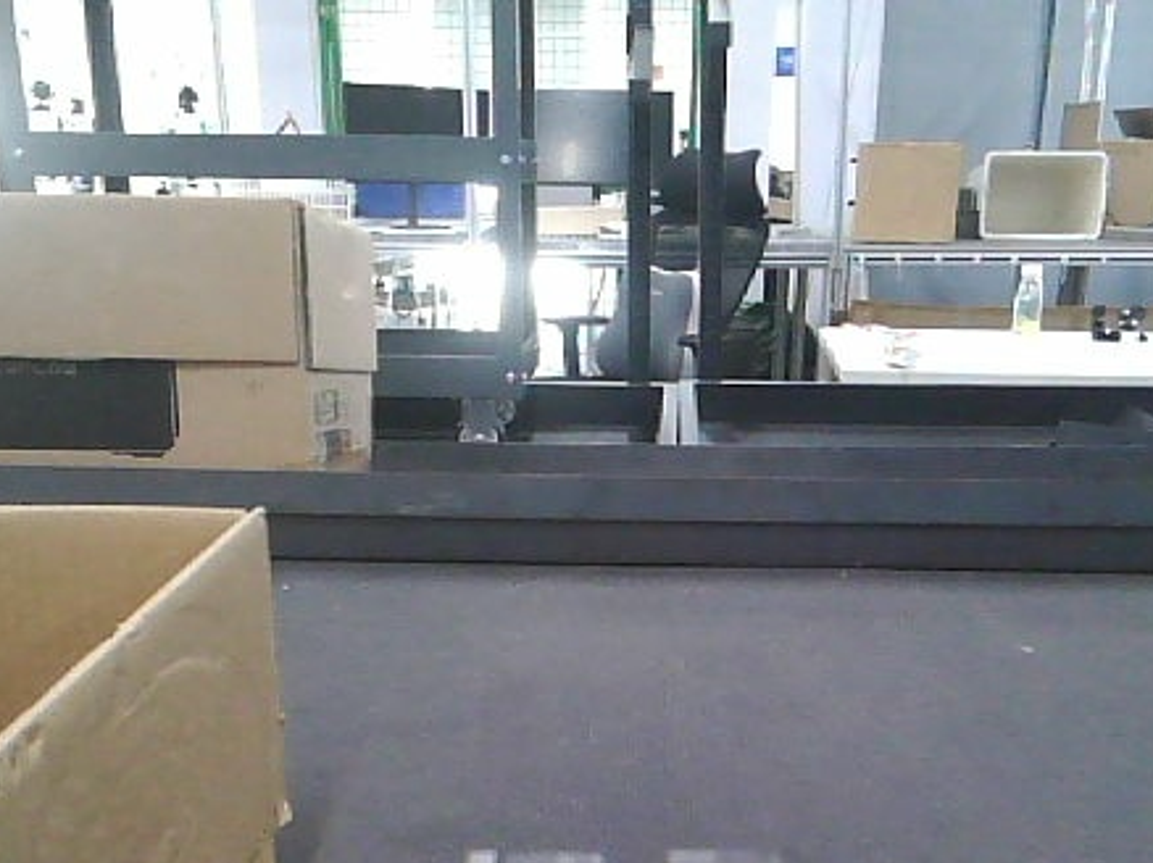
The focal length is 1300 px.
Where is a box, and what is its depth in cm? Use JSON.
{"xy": [69, 330], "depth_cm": 104.6}
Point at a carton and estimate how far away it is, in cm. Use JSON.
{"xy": [69, 764], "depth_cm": 35.5}
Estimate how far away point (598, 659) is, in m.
0.903
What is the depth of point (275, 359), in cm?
105.8
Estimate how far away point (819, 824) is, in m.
0.692
